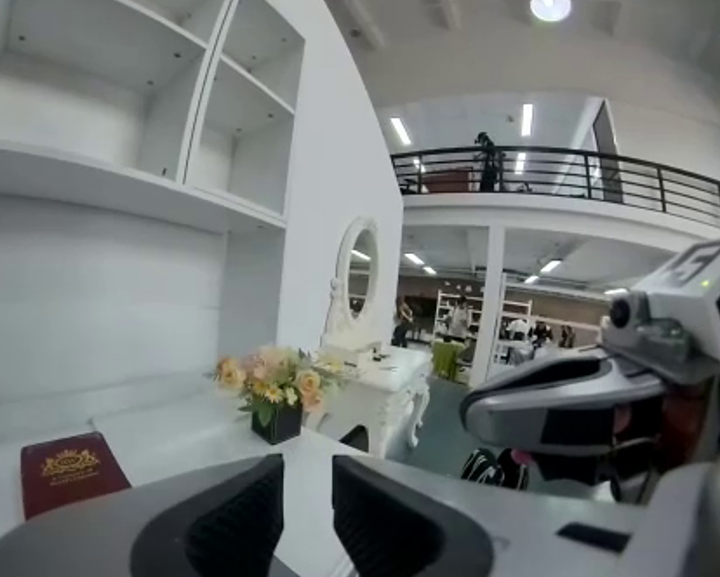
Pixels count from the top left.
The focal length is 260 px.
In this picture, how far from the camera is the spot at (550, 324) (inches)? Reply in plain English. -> The estimated depth of the spot at (550, 324) from the camera is 178.3 in.
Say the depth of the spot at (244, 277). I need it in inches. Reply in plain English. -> The spot at (244, 277) appears at a camera distance of 27.8 in.
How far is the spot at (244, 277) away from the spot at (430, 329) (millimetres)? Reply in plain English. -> The vector from the spot at (244, 277) to the spot at (430, 329) has a length of 5349 mm.
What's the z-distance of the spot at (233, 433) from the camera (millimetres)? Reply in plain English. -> From the viewpoint of this photo, the spot at (233, 433) is 497 mm away.
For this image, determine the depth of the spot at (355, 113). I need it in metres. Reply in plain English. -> The depth of the spot at (355, 113) is 1.518 m.
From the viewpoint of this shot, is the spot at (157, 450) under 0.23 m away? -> No
